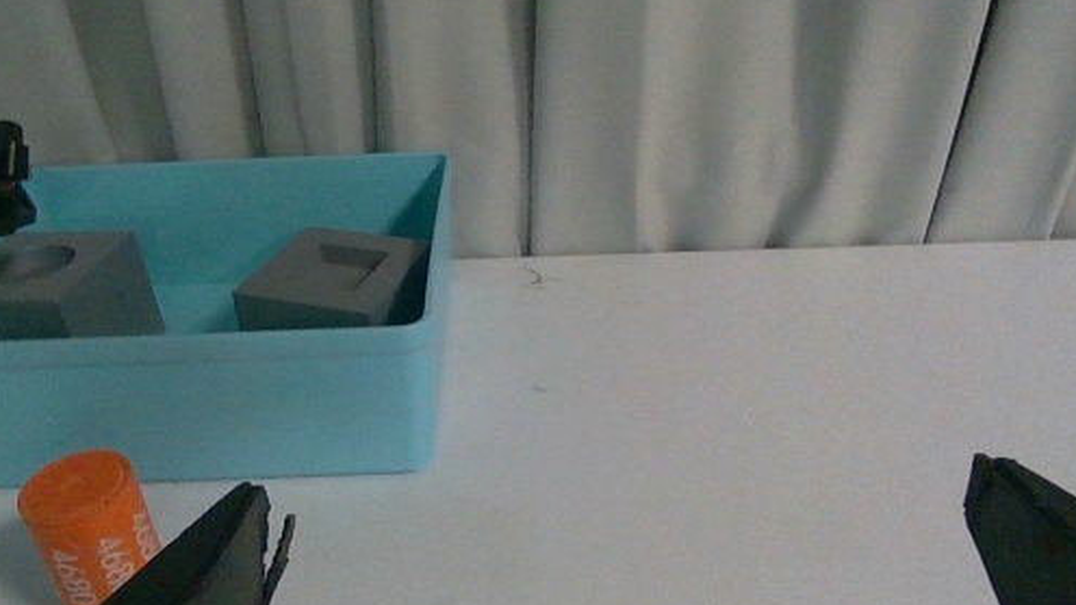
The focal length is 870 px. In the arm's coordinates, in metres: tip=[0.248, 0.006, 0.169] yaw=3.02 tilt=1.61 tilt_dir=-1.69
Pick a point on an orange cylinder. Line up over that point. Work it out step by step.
Orange cylinder: at (85, 515)
Where the gripper would land: below the picture
Gap right in the picture ≈ -0.189 m
Gap up in the picture ≈ 0.192 m
Picture right, in the arm's axes = (cos(yaw), sin(yaw)) = (cos(3.02), sin(3.02)) = (-0.993, 0.121)
Picture up, in the arm's axes = (-sin(yaw), cos(yaw)) = (-0.121, -0.993)
Move = gap right × picture right + gap up × picture up = -0.189 × (-0.993, 0.121) + 0.192 × (-0.121, -0.993) = (0.164, -0.214) m
Target = tip + move = (0.248, 0.006) + (0.164, -0.214) = (0.412, -0.208) m
Distance to move = √(0.164² + (-0.214)²) = 0.270 m
Lined up before moving (within 0.02 m)? 0.270 ≥ 0.02, so no
